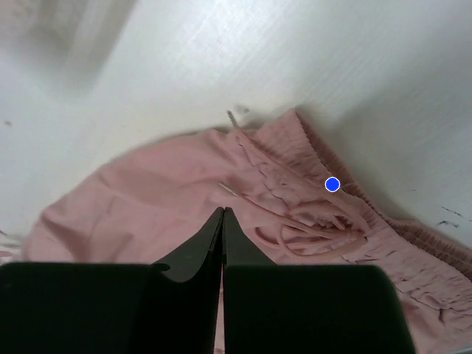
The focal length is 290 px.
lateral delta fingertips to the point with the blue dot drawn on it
right 7 cm
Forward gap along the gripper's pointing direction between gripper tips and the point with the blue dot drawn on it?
5 cm
